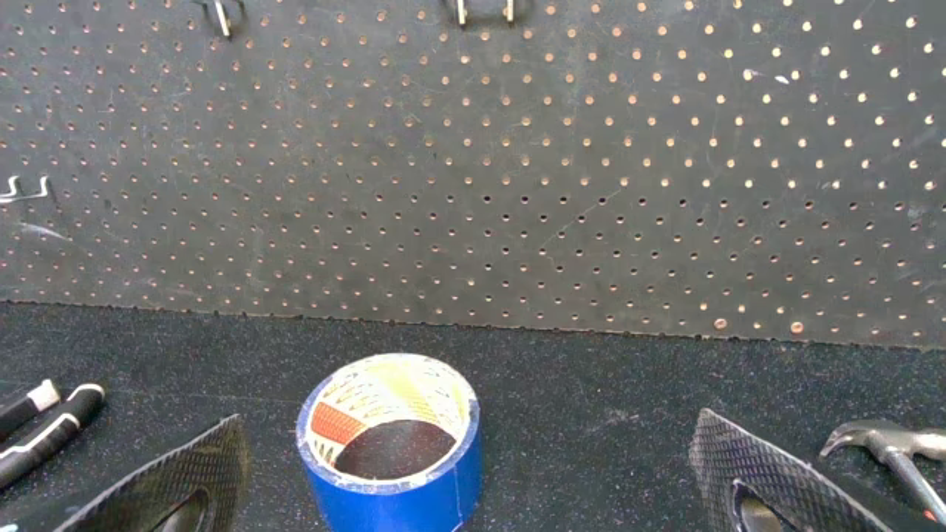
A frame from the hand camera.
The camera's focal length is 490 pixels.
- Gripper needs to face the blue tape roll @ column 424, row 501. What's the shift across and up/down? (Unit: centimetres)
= left: 2.2 / down: 11.7
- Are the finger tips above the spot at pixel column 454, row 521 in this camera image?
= yes
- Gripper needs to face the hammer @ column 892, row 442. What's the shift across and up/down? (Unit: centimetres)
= right: 22.2 / down: 12.8
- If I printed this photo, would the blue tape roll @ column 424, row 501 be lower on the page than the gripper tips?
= yes
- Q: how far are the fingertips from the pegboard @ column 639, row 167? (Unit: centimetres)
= 25.1
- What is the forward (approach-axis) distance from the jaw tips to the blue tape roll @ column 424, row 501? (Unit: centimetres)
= 6.5
